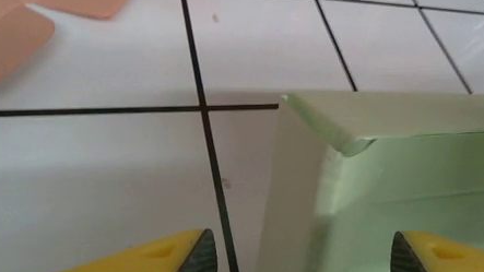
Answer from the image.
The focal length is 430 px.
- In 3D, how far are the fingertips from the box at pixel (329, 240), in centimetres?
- 1.5 cm
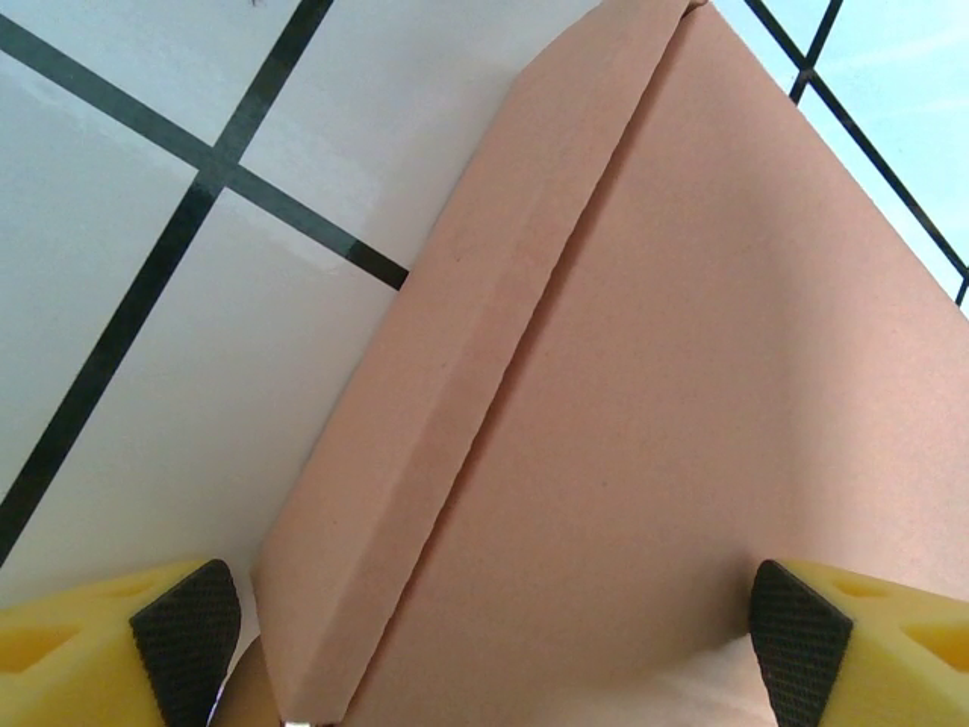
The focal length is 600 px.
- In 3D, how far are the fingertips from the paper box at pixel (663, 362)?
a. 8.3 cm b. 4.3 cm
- b
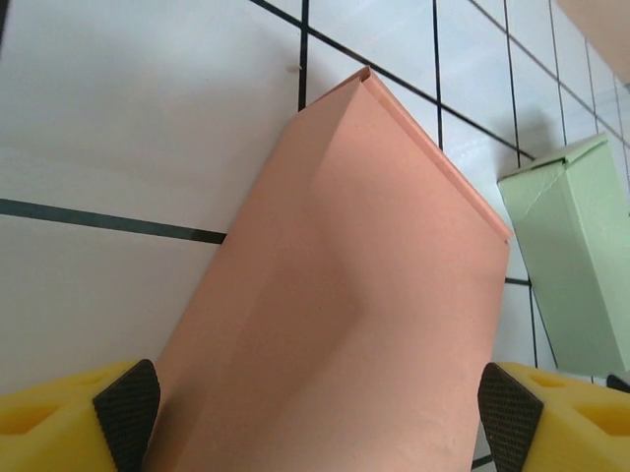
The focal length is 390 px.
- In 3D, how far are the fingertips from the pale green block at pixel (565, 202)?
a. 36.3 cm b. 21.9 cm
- b
